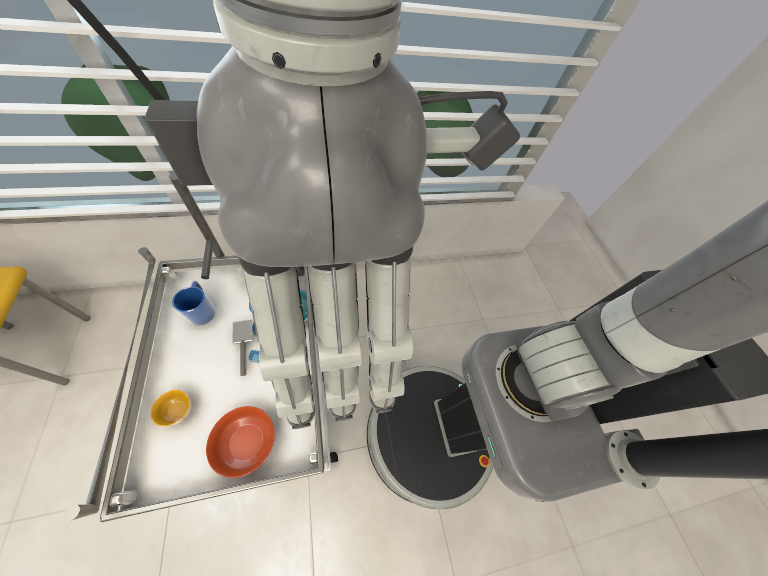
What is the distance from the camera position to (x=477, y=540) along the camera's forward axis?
1.38 m

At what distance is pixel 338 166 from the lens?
9.8 cm

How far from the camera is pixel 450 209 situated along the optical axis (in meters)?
1.80

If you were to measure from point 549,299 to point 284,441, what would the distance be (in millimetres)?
2064

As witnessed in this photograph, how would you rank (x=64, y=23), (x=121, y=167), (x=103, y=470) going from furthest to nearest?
(x=121, y=167) > (x=64, y=23) > (x=103, y=470)

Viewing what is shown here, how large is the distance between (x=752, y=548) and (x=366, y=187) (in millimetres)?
2707

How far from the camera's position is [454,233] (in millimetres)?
2009

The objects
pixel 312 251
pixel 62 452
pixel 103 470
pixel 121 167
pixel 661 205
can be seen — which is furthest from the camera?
pixel 661 205

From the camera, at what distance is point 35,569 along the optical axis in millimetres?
1164

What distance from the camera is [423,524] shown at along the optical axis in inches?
54.62

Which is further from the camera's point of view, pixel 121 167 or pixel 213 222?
pixel 213 222

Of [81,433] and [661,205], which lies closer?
[81,433]

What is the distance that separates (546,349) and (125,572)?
5.969 ft

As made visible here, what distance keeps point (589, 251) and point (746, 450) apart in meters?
2.54

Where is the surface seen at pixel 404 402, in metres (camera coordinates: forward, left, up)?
(1.411, -0.098, -0.547)

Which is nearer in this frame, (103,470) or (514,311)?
(103,470)

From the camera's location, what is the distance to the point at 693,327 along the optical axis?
0.950ft

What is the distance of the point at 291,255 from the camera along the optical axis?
11.9cm

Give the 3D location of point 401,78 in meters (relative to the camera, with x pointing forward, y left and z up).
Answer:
(0.117, -0.007, 0.083)

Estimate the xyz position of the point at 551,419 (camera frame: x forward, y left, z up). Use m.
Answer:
(0.527, -0.299, -0.235)

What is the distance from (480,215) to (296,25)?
1.97m

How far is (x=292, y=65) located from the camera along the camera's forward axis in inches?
3.40

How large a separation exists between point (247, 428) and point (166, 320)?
41.1 cm
